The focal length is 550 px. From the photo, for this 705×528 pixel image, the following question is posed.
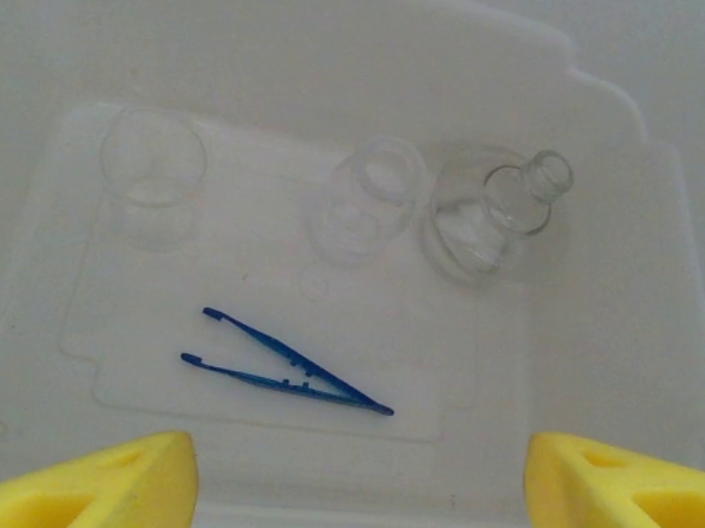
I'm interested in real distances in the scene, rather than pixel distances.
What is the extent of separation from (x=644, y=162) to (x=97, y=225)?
0.27m

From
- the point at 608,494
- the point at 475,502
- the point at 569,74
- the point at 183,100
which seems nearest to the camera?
the point at 608,494

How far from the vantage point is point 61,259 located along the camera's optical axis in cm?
26.6

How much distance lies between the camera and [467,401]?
300 millimetres

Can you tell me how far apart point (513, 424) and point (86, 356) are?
22.4 cm

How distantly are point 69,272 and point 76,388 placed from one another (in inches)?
2.23

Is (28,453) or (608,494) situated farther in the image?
(28,453)

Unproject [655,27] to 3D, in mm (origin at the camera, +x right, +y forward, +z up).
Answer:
(128, 224, 100)

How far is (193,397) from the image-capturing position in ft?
0.86

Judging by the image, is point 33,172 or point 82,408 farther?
point 33,172

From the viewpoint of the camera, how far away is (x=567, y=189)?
0.947 ft

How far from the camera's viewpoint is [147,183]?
11.47 inches

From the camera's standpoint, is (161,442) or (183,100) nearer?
(161,442)

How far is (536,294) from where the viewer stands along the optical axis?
0.32 meters

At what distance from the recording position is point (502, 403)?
0.30m

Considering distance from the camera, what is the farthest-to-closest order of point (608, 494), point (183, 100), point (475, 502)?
1. point (183, 100)
2. point (475, 502)
3. point (608, 494)

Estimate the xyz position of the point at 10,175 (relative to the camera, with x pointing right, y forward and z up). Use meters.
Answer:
(-0.172, 0.272, 0.045)

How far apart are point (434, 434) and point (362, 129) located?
17.8cm

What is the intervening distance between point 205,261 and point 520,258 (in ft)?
0.58

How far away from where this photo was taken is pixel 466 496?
0.921 ft

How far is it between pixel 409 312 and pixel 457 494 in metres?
0.10

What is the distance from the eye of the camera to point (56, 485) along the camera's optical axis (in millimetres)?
71

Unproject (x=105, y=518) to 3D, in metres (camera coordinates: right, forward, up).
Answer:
(-0.029, 0.064, -0.030)
